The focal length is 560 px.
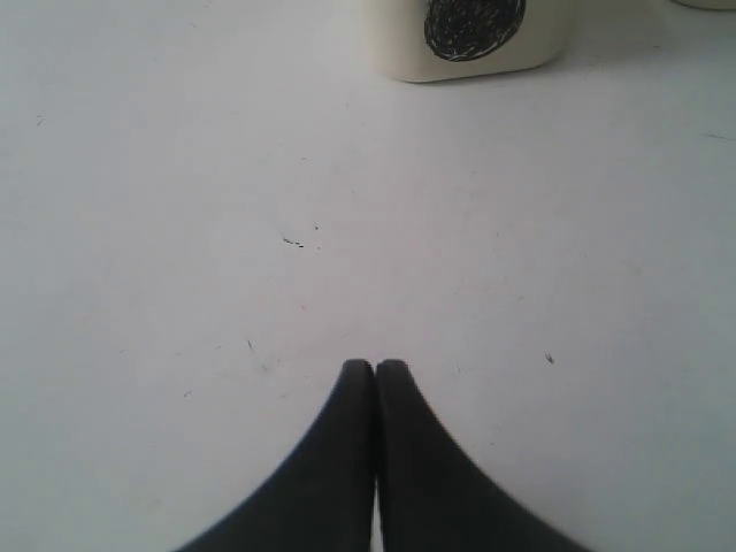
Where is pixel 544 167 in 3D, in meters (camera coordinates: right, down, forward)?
(0.106, -0.049, 0.338)

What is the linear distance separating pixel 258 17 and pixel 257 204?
0.663 feet

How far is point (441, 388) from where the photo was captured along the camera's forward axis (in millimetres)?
258

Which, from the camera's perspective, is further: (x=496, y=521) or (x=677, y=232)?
(x=677, y=232)

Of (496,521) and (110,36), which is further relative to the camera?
(110,36)

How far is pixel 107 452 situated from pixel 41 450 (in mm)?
31

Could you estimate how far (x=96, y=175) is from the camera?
364 millimetres

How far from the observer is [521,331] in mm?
273

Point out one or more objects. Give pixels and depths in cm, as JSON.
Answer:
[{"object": "circle bin", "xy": [466, 35], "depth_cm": 33.5}]

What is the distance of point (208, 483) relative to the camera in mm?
240

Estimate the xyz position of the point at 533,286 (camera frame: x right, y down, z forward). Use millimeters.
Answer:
(85, 19, 289)

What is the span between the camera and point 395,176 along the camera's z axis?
34.3 cm

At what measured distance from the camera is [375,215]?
1.067 feet

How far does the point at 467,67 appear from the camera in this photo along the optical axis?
0.361 m

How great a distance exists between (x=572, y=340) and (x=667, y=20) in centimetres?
28.5

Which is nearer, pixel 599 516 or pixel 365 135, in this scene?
pixel 599 516

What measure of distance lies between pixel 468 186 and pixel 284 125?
131 millimetres

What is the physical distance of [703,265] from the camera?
0.950ft
